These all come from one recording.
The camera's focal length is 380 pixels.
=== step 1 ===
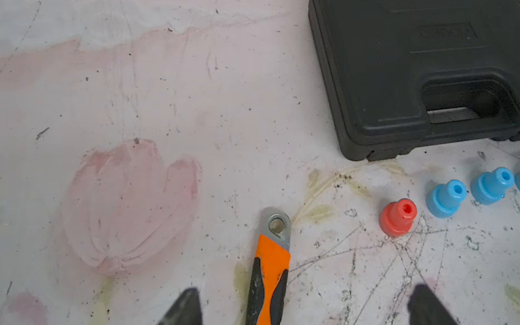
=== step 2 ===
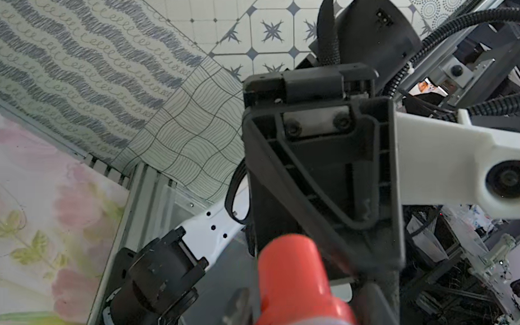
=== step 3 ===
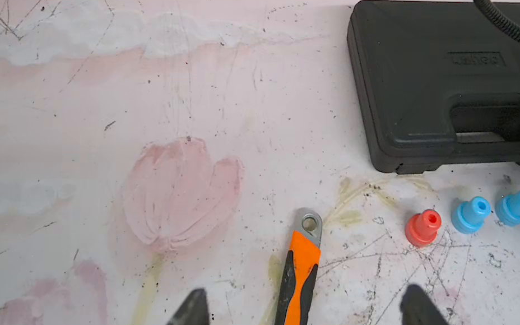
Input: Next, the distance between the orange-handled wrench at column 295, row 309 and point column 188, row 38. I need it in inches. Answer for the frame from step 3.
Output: Just about 12.2 inches.
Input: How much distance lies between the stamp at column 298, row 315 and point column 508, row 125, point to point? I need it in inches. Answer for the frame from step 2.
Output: The distance is about 6.3 inches.
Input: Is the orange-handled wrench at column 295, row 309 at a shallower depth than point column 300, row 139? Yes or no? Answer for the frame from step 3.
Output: Yes.
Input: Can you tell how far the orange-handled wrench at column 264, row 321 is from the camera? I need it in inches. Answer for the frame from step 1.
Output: Estimated at 11.8 inches.
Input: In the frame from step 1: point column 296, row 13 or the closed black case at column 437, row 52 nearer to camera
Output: The nearer one is the closed black case at column 437, row 52.
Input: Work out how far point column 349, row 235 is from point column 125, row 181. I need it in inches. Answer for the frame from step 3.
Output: 8.5 inches or so.
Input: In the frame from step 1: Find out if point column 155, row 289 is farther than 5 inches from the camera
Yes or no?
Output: Yes.
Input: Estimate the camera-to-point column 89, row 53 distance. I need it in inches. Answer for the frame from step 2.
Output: Depth: 27.2 inches.
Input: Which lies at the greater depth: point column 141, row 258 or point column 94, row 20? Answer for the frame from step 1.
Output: Probably point column 94, row 20.
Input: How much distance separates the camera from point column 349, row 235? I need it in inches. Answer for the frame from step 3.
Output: The camera is 14.2 inches from point column 349, row 235.
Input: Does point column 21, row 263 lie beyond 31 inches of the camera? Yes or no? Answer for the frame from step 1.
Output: No.
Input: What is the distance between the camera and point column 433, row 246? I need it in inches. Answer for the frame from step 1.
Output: 13.1 inches or so.
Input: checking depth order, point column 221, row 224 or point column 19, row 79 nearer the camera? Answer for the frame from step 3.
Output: I'd say point column 221, row 224.
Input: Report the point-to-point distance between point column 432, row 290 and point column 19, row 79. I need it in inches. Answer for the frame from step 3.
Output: approx 18.2 inches
